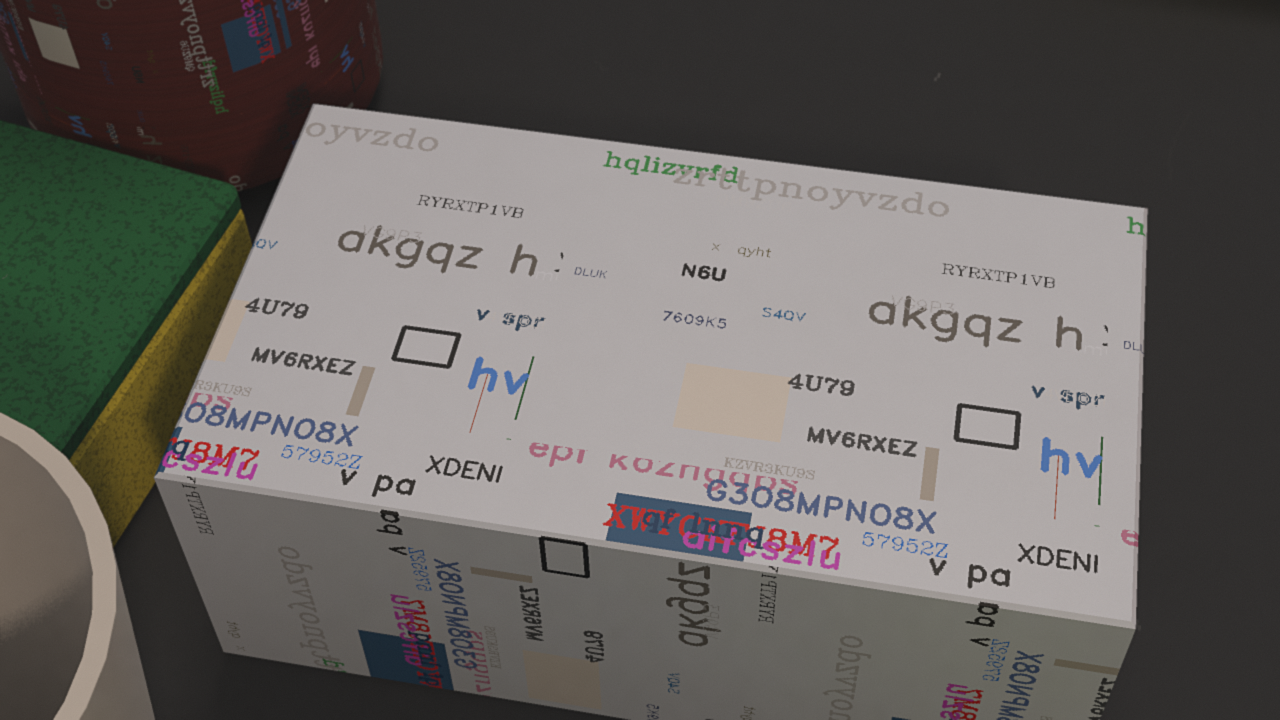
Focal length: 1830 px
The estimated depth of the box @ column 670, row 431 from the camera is 31.1 cm.
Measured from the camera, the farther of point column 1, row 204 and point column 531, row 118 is point column 531, row 118.
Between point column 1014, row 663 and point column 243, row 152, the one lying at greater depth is point column 243, row 152.
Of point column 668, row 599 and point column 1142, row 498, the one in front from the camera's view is point column 668, row 599.
